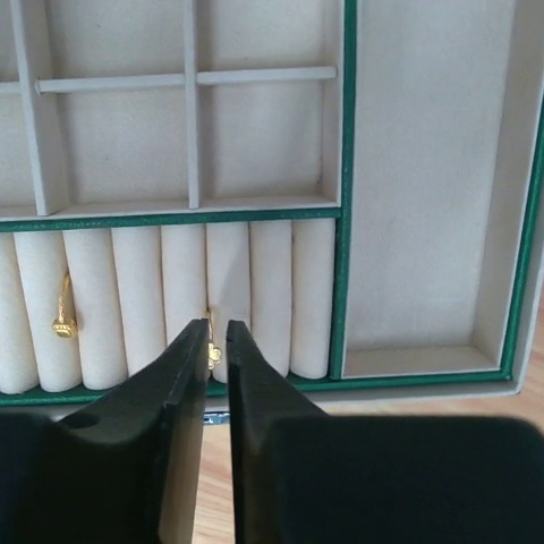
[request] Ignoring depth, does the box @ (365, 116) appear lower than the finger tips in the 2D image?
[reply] No.
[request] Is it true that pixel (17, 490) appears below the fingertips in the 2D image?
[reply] Yes.
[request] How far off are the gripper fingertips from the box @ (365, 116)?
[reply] 3.5 inches.
